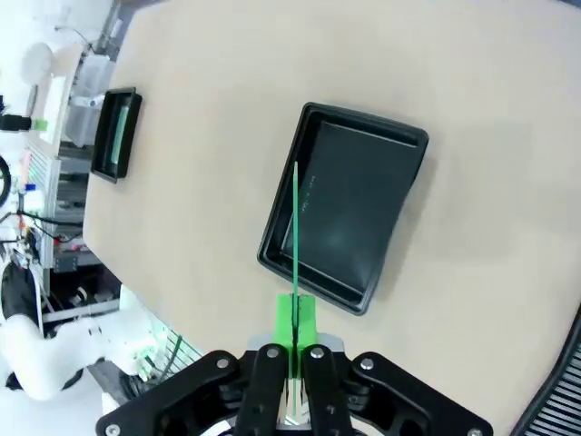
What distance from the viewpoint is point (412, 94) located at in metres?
0.302

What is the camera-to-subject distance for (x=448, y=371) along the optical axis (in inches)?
11.20

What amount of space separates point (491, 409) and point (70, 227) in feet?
6.851

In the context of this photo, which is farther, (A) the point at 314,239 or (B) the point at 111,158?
(B) the point at 111,158

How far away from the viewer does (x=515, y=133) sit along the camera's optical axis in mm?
248

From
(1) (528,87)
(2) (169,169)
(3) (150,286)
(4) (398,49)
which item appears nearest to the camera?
(1) (528,87)

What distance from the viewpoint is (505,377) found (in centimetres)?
25.1

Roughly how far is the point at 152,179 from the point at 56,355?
1.510 ft

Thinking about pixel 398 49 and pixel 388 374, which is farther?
pixel 398 49

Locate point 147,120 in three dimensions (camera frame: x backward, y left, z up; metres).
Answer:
(-0.548, 0.267, 0.199)

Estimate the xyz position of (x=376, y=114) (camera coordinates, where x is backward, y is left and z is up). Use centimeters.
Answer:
(-32.4, -9.3, 11.9)

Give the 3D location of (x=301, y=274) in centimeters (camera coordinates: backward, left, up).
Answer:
(-35.4, -1.4, -5.3)

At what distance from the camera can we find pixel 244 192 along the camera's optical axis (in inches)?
16.61

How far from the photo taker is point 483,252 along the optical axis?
270 mm

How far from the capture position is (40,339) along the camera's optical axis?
1.813 feet

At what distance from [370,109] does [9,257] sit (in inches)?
92.26

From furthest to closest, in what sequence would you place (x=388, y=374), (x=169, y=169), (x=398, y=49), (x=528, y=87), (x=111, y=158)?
(x=111, y=158) → (x=169, y=169) → (x=398, y=49) → (x=528, y=87) → (x=388, y=374)

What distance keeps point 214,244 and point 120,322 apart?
1.579 feet

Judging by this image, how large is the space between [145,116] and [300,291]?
0.441 m

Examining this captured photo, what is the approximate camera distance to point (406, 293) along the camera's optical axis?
1.025 ft

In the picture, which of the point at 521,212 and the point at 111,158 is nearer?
the point at 521,212

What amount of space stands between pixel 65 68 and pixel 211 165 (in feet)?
4.795

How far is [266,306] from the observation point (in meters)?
0.408
